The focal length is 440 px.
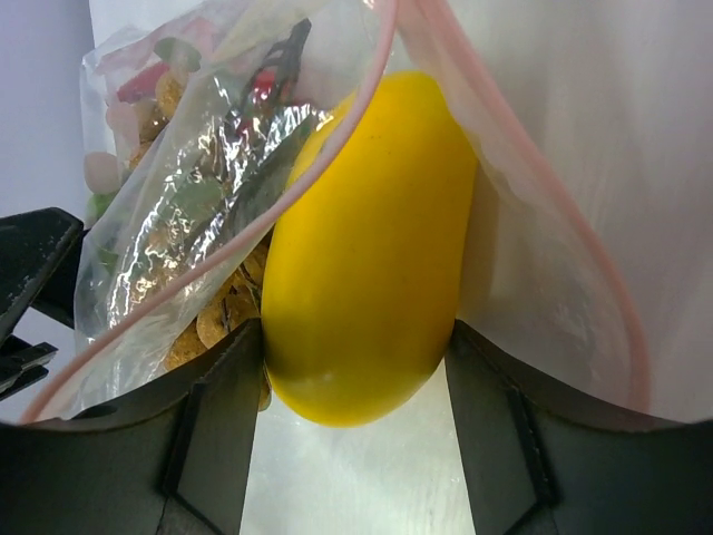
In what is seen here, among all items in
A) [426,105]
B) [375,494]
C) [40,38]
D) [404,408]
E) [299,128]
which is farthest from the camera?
[40,38]

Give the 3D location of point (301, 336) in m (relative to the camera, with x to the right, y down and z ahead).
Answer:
(-0.017, 0.018, 0.123)

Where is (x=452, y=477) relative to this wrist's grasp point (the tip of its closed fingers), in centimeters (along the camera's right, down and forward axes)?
(3.7, 6.0, 1.8)

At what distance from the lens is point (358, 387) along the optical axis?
0.415ft

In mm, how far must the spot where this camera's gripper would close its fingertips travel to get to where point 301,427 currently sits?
131

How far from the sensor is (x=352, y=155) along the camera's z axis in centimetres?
12.1

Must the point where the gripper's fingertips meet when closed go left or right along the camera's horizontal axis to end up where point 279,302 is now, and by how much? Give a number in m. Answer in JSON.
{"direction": "left", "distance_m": 0.022}

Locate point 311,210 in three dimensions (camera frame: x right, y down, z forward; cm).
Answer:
(-1.4, -1.7, 12.2)

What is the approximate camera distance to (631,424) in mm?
62

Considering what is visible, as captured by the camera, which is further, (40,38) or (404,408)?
(40,38)

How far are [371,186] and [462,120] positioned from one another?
4.0 centimetres

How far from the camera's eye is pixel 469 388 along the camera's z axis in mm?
116

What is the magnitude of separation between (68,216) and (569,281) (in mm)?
178

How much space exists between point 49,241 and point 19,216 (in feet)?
0.046

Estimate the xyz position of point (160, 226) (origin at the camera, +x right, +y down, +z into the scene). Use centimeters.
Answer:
(-7.9, -1.8, 17.2)

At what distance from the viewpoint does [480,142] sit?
0.134m

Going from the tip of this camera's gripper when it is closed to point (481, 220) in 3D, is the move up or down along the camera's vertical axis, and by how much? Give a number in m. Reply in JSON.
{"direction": "up", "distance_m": 0.036}

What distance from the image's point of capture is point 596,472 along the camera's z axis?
55 mm

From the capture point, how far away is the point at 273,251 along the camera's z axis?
0.431 feet

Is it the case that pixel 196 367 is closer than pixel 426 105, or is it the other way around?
pixel 196 367

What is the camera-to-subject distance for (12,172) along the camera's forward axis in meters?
0.510

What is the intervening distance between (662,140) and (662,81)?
0.013m

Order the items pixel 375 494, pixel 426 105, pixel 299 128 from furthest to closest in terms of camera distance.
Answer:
pixel 375 494
pixel 299 128
pixel 426 105

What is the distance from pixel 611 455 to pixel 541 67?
0.341ft

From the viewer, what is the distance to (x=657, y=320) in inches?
4.17

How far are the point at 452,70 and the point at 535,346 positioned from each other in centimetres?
8.9
